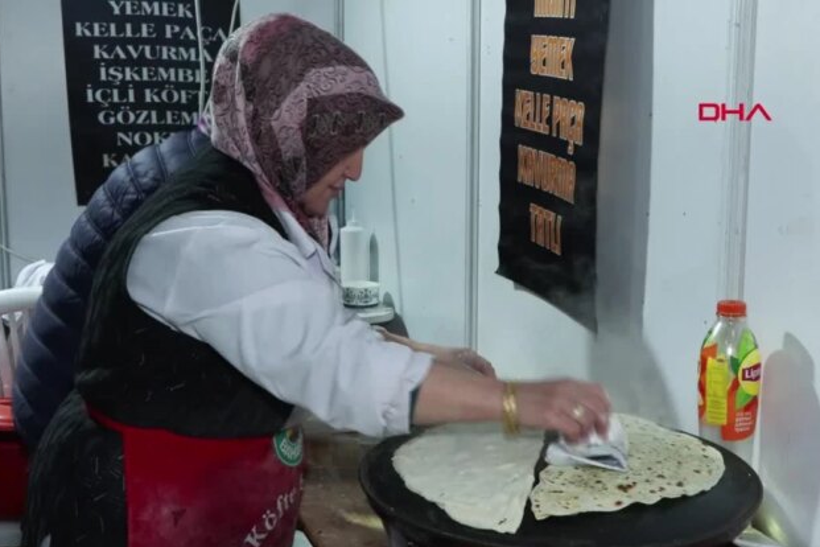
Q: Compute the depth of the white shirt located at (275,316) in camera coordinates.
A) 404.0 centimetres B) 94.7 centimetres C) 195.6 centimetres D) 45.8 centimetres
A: C)
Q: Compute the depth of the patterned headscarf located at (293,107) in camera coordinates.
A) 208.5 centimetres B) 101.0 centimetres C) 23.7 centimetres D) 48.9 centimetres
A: A)
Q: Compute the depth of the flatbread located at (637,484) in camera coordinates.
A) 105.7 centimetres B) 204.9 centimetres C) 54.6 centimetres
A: B)
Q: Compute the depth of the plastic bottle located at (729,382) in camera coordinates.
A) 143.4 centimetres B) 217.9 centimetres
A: B)
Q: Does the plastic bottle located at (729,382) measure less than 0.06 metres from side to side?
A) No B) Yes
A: A)
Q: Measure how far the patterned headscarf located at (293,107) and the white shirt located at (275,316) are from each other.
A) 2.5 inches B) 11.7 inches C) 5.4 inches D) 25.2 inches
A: B)
